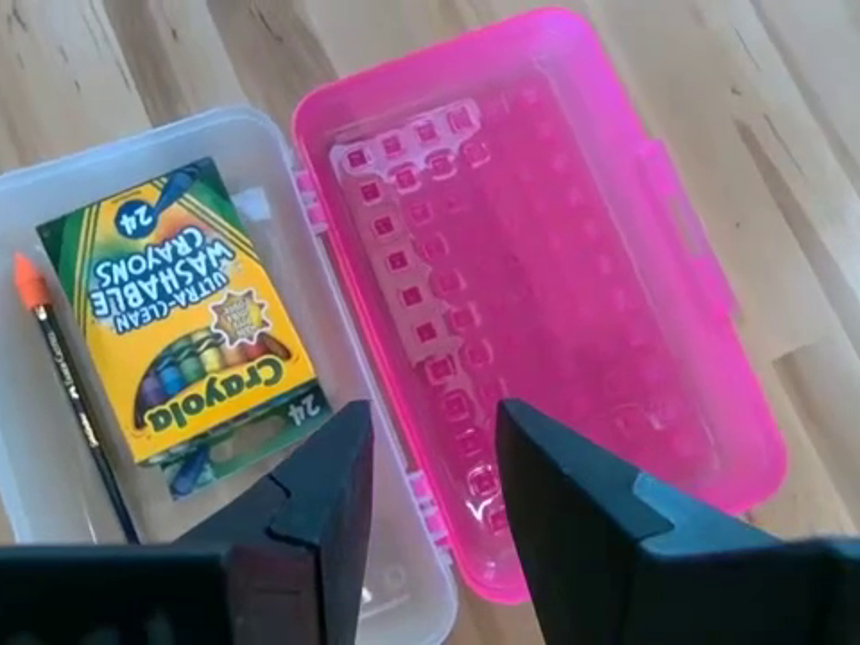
Relative to the orange cap at (27, 278), is steering to the left a move away from or toward it?
A) toward B) away from

A

Sweeping right in the camera image, does the gripper travel away from or toward the orange cap at (27, 278)?
A) toward B) away from

B

